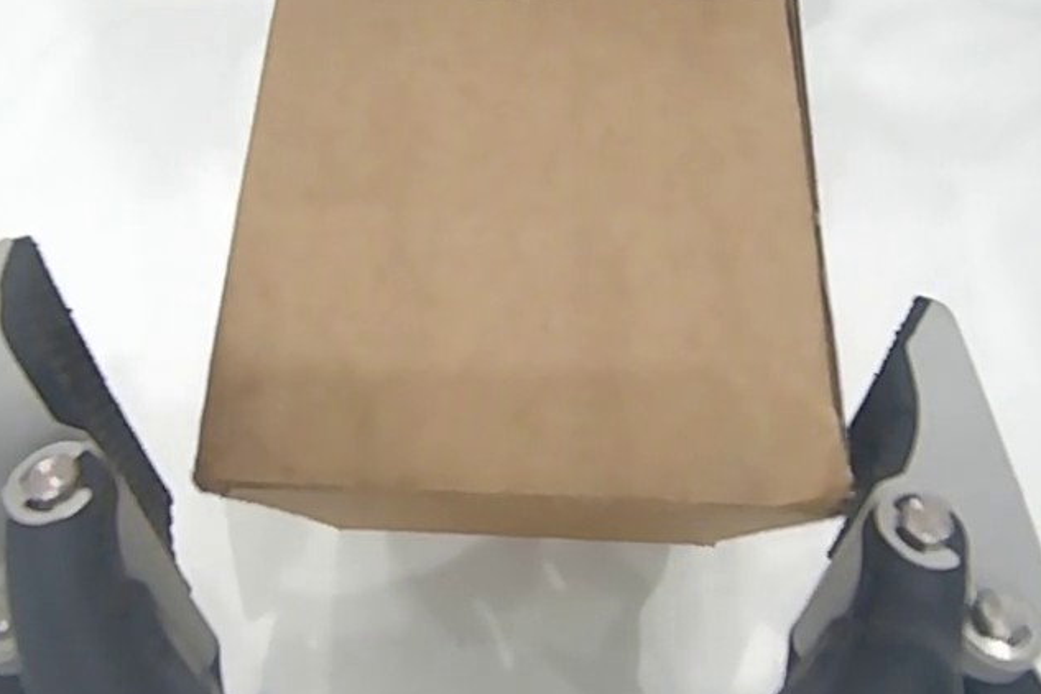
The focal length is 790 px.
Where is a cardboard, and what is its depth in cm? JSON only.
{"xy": [523, 288], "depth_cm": 10.2}
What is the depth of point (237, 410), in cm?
9.8
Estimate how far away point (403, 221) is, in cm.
10.8
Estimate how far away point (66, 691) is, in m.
0.07
